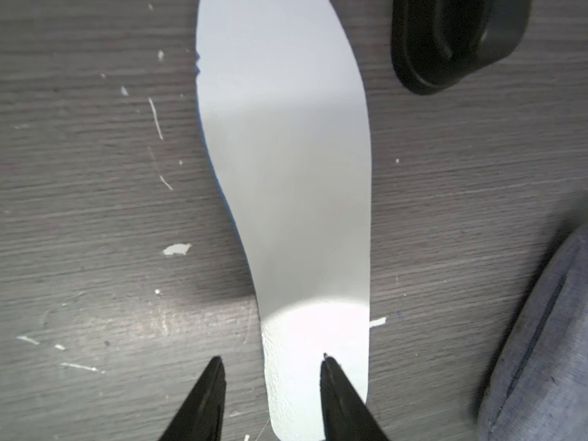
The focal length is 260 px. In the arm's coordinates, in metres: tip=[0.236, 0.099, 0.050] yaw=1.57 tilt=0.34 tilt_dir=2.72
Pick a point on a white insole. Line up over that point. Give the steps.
White insole: at (279, 83)
Going straight down, the gripper lands at: (269, 320)
Error right in the image ≈ 0.004 m
Error up in the image ≈ 0.102 m
Image right, in the arm's axes = (cos(yaw), sin(yaw)) = (cos(1.57), sin(1.57)) = (0.001, 1.000)
Image up, in the arm's axes = (-sin(yaw), cos(yaw)) = (-1.000, 0.001)
Move = error right * image right + error up * image up = 0.004 * (0.001, 1.000) + 0.102 * (-1.000, 0.001) = (-0.102, 0.004) m
New position = tip + move = (0.236, 0.099) + (-0.102, 0.004) = (0.134, 0.103) m
Distance to move = sqrt((-0.102)^2 + 0.004^2) = 0.102 m
Lined up before the move (within 0.02 m)? 0.102 >= 0.02, so no
